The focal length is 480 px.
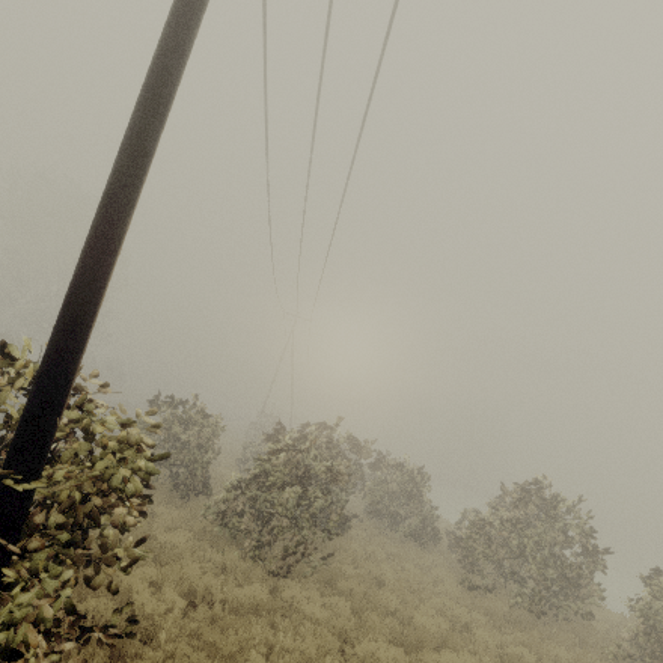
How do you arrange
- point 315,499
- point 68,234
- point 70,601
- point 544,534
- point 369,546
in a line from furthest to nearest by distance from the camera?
point 68,234 > point 369,546 > point 544,534 > point 315,499 > point 70,601

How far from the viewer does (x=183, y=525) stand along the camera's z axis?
35.6ft

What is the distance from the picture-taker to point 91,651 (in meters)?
5.03

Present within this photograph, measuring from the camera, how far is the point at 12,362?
3926 mm

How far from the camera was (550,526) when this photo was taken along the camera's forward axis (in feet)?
42.3

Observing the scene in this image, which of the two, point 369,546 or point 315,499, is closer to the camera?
point 315,499

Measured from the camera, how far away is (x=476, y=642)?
9.27 m

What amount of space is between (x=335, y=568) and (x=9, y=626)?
8.49 m

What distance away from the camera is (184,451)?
13753 millimetres

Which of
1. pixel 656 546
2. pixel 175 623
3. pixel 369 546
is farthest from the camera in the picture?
pixel 656 546

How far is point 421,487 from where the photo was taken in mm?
17610

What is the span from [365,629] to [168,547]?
423cm

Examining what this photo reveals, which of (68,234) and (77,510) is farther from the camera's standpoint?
(68,234)

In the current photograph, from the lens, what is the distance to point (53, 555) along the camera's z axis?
4288 millimetres

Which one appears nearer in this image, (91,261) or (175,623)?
(91,261)

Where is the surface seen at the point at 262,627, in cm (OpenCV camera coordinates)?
(-109, 472, 708)

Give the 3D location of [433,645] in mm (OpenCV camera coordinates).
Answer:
(1815, 5703, 8276)

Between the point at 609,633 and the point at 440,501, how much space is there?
32285 mm

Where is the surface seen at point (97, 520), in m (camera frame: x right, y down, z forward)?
(-1.93, 1.57, 3.66)

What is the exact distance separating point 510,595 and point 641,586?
23.0 m

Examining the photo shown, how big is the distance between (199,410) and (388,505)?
321 inches
